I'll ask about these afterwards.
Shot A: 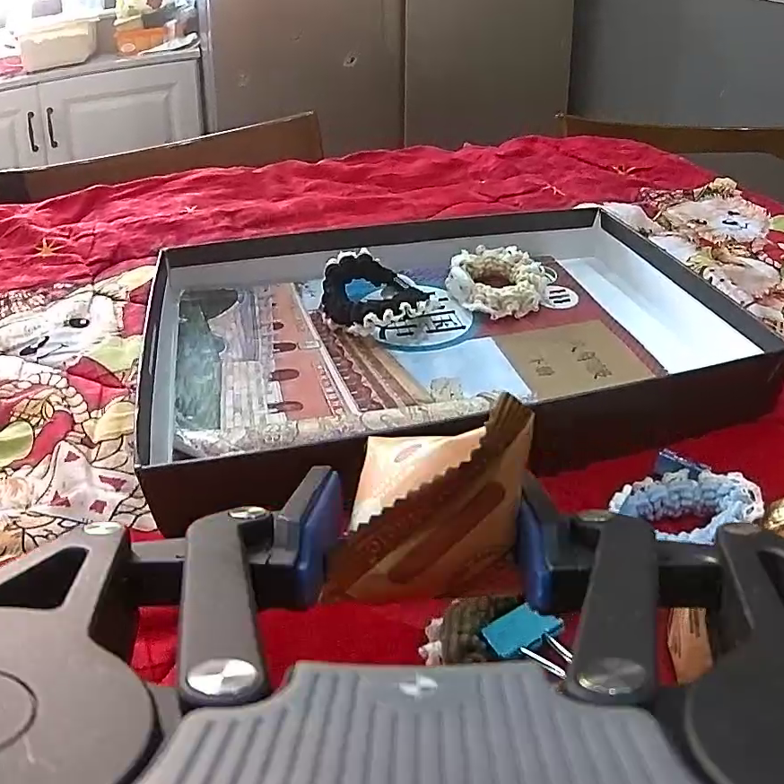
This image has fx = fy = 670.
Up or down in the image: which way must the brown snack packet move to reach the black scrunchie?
up
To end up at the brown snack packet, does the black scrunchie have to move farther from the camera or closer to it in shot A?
closer
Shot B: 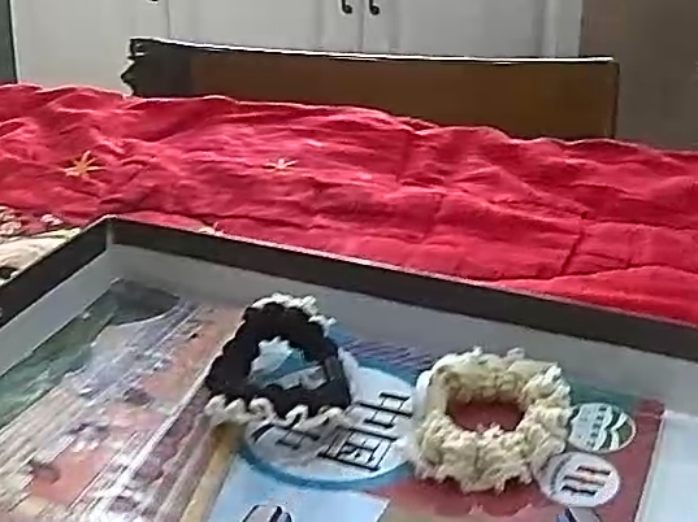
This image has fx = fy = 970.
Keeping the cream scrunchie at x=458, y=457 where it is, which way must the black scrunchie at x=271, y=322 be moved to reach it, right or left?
right
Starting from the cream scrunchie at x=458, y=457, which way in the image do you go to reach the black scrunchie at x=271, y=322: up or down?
up
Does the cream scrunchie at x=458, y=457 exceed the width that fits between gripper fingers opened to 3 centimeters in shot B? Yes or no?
yes
